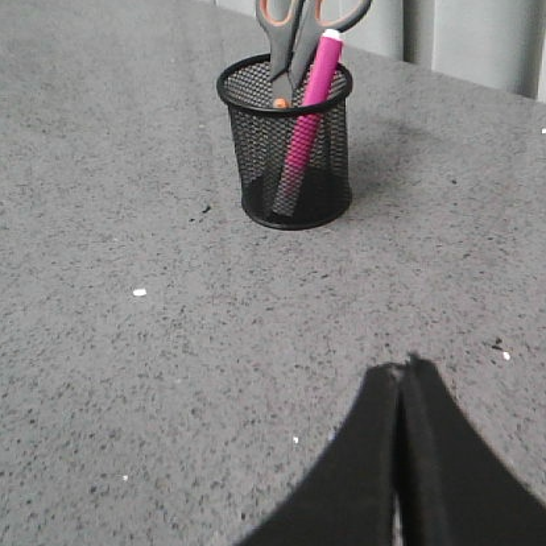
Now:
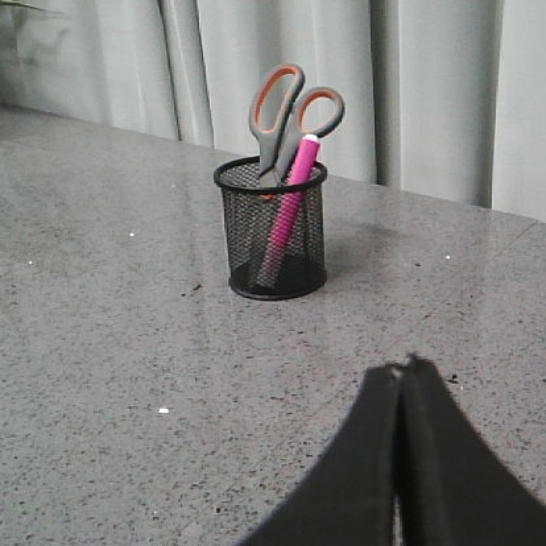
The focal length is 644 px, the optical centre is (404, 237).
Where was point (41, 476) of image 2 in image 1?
[48, 467]
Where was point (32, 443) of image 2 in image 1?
[35, 422]
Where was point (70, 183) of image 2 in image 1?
[56, 56]
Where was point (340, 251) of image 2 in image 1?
[366, 160]
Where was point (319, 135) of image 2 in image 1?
[342, 29]
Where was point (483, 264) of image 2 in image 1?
[528, 181]
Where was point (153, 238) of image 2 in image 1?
[154, 136]
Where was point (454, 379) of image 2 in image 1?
[498, 344]
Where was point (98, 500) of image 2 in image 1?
[111, 500]
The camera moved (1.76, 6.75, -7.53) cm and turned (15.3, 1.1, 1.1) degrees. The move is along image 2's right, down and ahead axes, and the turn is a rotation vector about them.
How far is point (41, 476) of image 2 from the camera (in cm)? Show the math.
Match in image 1: (48, 467)
Lens distortion: small
Corrected for the turn = (48, 467) rotated by (-15.3, -1.1, -1.1) degrees = (-17, 700)
Disparity in y = 700 - 476 = 224 px
Pixels from centre = 700 - 237 = 463 px
Depth = (focal length * move down - pixels from centre * move ahead) / disparity = (644 * 6.75 - 463 * (-7.53)) / 224 = (4347 - (-3486.39)) / 224 = 7833.39 / 224 = 35.0 cm
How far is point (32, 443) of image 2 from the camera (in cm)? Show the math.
Match in image 1: (35, 422)
Lens distortion: small
Corrected for the turn = (35, 422) rotated by (-15.3, -1.1, -1.1) degrees = (-24, 642)
Disparity in y = 642 - 443 = 199 px
Pixels from centre = 642 - 237 = 405 px
Depth = (focal length * move down - pixels from centre * move ahead) / disparity = (644 * 6.75 - 405 * (-7.53)) / 199 = (4347 - (-3049.65)) / 199 = 7396.65 / 199 = 37.2 cm
